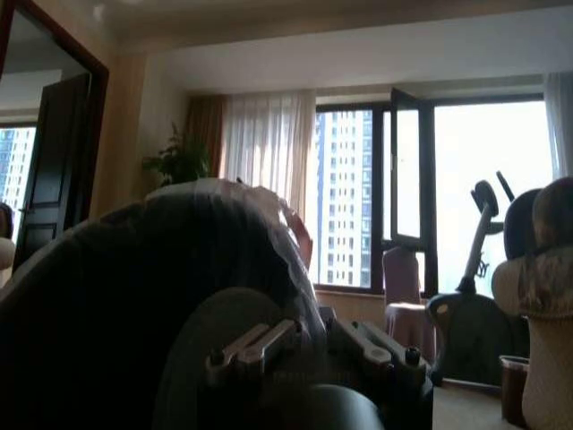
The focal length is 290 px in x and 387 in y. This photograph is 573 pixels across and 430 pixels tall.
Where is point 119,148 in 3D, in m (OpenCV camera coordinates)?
(-1.739, -0.568, 2.985)

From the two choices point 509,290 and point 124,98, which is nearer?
point 509,290

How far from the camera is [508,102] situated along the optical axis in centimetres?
339.0

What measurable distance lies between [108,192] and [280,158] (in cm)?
190.9

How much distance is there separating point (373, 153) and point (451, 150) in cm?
91.0

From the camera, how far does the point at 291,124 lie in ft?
12.115

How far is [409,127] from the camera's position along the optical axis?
11.680 feet

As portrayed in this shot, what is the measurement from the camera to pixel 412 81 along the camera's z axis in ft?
10.900

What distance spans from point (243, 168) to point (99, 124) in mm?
1591

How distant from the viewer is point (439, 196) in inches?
134.55

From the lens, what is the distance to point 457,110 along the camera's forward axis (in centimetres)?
353.4

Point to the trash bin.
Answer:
(134, 295)

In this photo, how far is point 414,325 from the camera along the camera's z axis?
2635 mm

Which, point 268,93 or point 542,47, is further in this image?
point 268,93

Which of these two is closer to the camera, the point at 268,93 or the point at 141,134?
the point at 141,134

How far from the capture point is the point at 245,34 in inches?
112.57

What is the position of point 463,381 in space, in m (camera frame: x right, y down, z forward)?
(1.349, 0.920, 2.227)

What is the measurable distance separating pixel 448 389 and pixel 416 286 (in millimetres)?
1134
